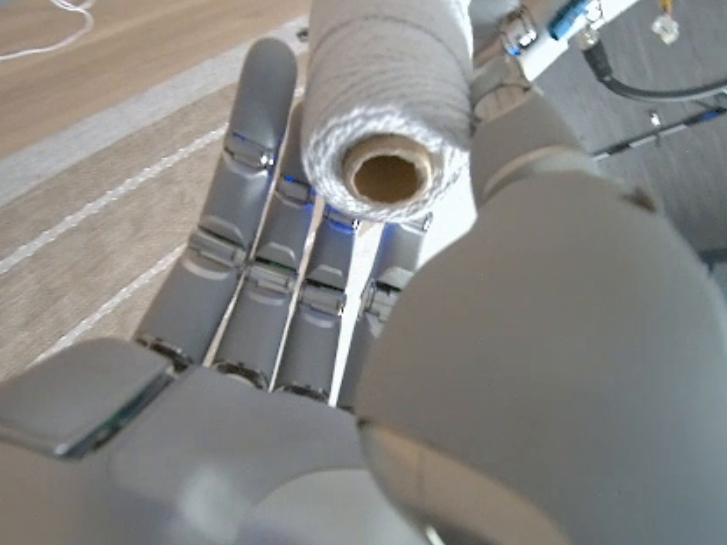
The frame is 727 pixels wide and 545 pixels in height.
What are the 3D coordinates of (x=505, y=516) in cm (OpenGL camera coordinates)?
(1.7, -2.8, -4.9)

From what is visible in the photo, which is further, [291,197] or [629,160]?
[629,160]

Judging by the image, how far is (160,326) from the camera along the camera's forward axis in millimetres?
86

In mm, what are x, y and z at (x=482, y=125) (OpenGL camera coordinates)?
(26, 30, -92)

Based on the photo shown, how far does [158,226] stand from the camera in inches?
20.99

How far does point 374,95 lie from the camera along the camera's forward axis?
92 millimetres

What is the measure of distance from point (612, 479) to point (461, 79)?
85 millimetres

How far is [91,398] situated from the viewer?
0.188 ft

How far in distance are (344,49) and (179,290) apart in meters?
0.07

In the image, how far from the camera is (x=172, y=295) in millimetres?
91

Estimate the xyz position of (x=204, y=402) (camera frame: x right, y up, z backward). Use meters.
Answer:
(-0.029, -0.021, -0.066)

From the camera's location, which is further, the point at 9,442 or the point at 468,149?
the point at 468,149

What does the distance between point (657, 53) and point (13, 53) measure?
6.243 feet

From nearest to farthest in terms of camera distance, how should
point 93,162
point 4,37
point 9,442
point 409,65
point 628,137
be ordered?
point 9,442
point 409,65
point 4,37
point 93,162
point 628,137

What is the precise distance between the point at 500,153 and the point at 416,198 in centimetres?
2.5

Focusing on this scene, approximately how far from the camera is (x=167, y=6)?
16.49 inches

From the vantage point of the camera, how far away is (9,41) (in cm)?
30.5

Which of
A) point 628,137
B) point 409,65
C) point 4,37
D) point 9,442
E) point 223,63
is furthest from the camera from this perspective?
point 628,137

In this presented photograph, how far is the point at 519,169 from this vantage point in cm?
8.2

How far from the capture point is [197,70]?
59.7 cm

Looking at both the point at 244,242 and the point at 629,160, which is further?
the point at 629,160

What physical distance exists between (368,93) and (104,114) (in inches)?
22.25

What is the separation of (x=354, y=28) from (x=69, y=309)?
1.717ft
